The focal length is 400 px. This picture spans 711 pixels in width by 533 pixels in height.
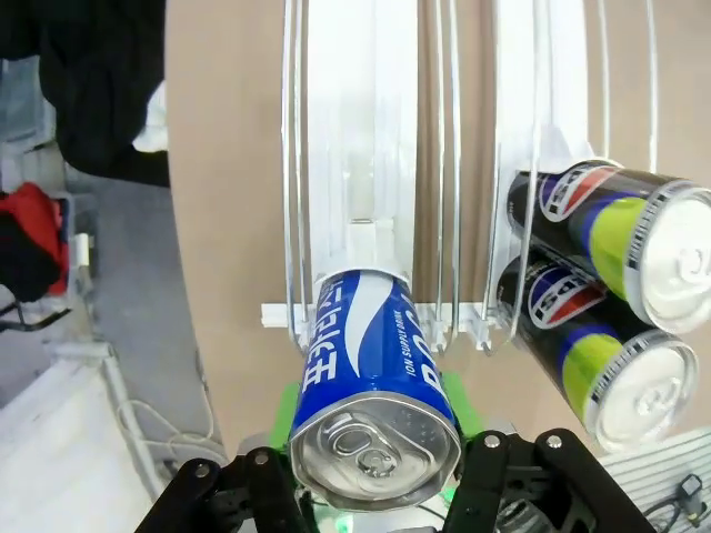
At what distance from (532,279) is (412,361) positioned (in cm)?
12.2

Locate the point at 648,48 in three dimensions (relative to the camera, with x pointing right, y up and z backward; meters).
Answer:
(0.216, 0.166, -0.208)

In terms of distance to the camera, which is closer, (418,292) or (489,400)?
(418,292)

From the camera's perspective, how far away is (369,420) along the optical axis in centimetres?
10.7

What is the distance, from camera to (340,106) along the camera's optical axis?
0.227 metres

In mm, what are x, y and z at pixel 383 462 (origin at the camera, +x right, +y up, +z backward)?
(8, -56, -109)

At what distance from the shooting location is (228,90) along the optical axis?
22.8 centimetres

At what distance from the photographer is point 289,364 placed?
0.287 metres

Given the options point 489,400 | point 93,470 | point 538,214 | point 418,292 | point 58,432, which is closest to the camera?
point 538,214

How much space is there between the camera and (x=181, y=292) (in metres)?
1.229

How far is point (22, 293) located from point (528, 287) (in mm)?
1414

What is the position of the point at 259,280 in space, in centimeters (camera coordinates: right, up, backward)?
(-6.5, -0.5, -26.7)

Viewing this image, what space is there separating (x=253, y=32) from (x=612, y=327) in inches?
9.94

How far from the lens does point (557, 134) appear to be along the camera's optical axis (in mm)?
221

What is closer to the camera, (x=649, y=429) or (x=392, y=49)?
(x=649, y=429)

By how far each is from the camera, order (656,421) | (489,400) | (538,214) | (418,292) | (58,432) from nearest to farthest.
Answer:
(656,421), (538,214), (418,292), (489,400), (58,432)

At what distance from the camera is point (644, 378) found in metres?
0.123

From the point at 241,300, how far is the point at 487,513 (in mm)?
227

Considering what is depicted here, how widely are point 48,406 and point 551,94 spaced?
1.546m

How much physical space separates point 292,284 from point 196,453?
1.487 m

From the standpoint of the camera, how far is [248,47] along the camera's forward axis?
0.719 ft

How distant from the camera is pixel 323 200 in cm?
24.5

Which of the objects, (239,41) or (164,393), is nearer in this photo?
(239,41)
